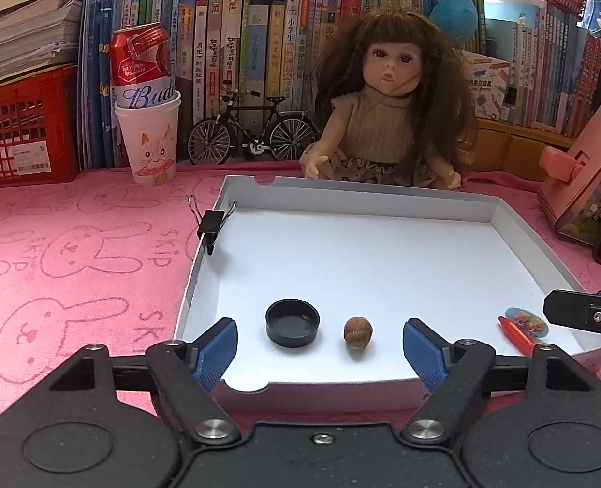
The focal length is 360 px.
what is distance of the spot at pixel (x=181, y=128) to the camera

about 44.6 cm

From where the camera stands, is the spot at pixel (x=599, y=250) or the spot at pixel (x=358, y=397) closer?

the spot at pixel (x=358, y=397)

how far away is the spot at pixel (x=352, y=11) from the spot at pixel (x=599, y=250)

about 43.4 cm

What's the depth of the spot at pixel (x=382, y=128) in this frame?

about 38.7 cm

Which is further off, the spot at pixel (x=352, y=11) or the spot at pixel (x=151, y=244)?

the spot at pixel (x=352, y=11)

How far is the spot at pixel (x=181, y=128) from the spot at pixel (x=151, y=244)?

about 21.5 cm

